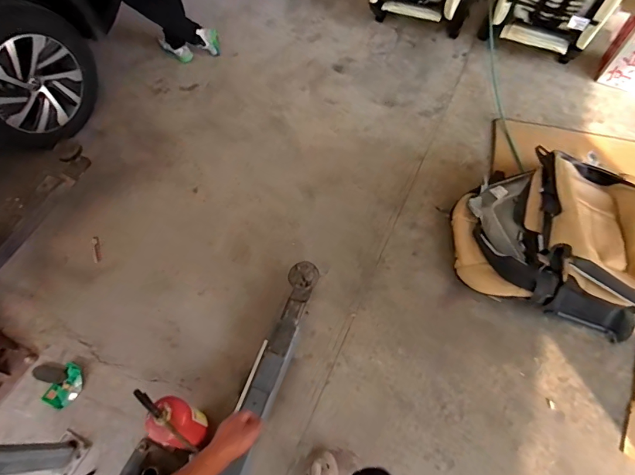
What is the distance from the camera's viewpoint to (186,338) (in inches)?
63.34

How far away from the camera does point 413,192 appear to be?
193.9 centimetres

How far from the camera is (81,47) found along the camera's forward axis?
1998mm

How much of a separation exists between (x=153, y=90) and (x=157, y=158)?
468 mm

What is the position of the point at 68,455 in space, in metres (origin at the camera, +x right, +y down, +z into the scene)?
(-0.873, 0.766, 1.378)

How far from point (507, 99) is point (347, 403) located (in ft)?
6.260

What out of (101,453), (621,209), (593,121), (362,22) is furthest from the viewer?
(362,22)

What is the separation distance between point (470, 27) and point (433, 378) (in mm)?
1973

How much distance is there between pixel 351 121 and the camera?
2.188 m

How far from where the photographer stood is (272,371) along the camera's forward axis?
1.445 meters

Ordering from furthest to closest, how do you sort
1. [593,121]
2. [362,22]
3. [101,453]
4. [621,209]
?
[362,22] > [593,121] > [621,209] > [101,453]

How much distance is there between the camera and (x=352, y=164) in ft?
6.614

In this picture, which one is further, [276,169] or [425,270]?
[276,169]

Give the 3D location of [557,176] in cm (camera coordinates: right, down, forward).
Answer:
(93.2, -23.7, 152.5)

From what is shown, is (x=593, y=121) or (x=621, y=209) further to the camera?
(x=593, y=121)

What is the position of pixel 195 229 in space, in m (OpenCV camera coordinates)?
(-0.590, -0.041, 1.902)

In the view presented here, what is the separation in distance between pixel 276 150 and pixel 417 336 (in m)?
1.145

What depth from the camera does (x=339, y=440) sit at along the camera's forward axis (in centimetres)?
146.0

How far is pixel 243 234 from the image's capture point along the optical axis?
188.6 cm

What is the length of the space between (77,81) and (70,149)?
450mm

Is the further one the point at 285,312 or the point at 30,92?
the point at 30,92

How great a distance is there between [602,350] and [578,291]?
0.282 meters

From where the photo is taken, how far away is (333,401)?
4.996ft
